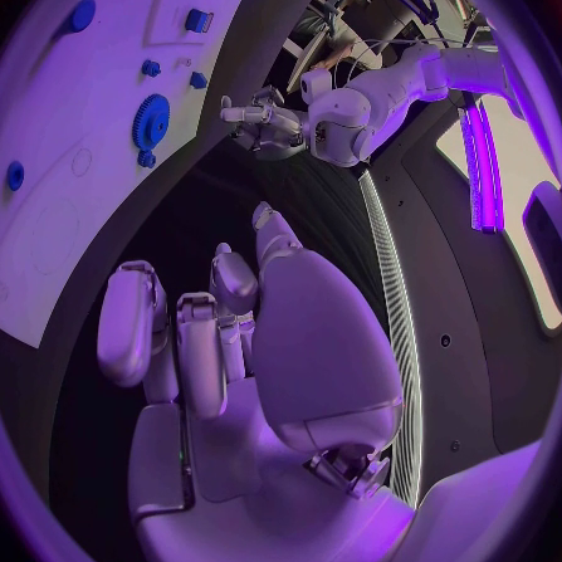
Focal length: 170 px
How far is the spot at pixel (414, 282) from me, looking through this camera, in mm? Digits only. 1353
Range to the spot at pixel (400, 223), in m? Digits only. 1.702
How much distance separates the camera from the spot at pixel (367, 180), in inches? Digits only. 95.3
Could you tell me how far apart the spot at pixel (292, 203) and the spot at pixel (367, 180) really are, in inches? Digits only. 82.4
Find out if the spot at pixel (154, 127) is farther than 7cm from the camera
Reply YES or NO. YES
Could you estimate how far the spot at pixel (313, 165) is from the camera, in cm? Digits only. 162.4
